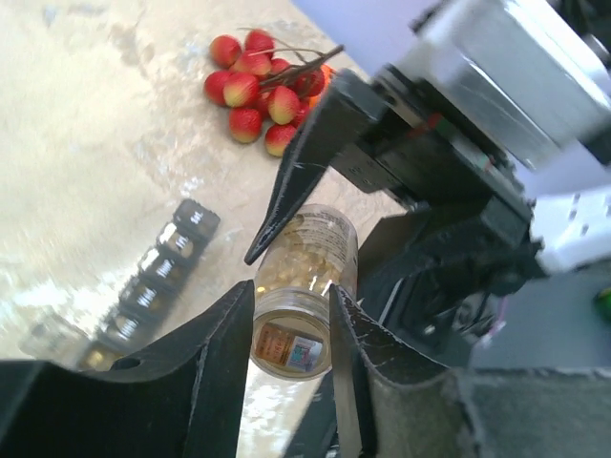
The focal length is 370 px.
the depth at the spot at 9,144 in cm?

31.6cm.

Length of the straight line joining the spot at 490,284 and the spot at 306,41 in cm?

43.5cm.

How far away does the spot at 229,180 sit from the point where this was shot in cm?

40.7cm.

